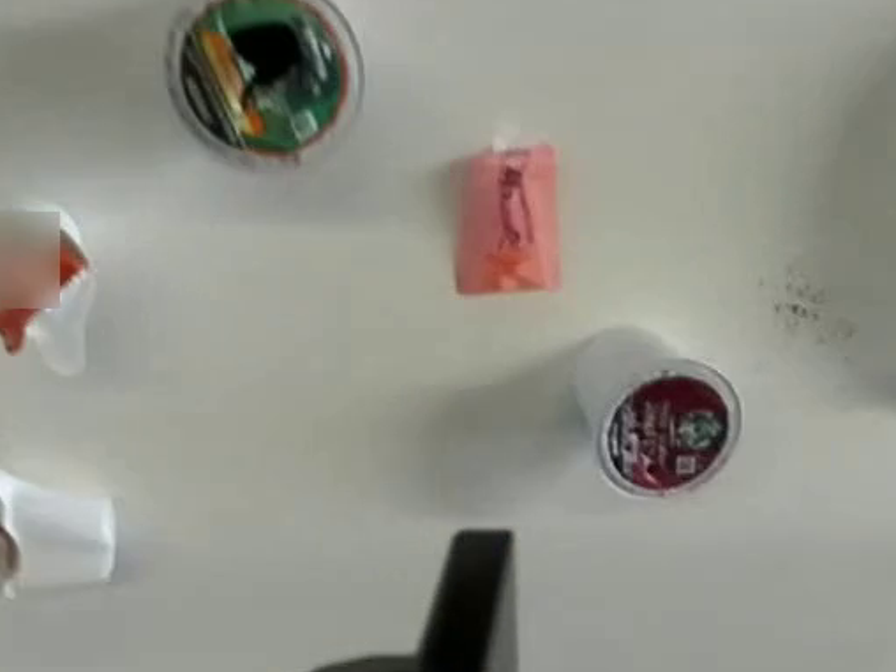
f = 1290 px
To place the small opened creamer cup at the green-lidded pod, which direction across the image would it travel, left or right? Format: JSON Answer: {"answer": "right"}
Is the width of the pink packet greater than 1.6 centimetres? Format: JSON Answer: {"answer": true}
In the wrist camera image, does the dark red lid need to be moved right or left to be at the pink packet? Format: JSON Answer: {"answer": "left"}
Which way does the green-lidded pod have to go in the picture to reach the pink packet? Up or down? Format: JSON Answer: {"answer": "down"}
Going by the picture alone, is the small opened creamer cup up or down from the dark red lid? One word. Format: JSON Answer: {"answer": "up"}
